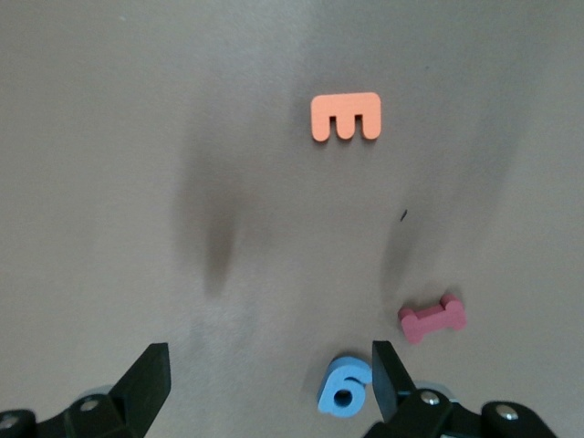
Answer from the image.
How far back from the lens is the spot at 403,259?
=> 0.182 m
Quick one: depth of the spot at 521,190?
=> 0.173 m
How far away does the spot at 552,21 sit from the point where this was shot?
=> 0.158 m
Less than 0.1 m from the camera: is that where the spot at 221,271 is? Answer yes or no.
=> no
